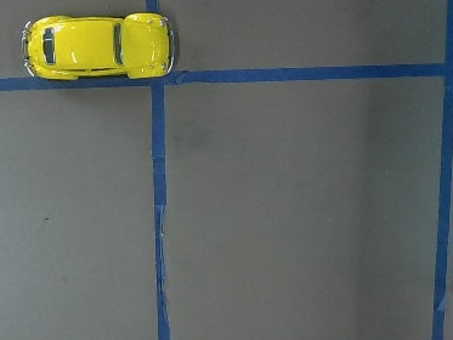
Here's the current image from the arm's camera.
A grasp on the car requires a jaw opening of about 4 cm.
From one end to the other, the car is roughly 11 cm.
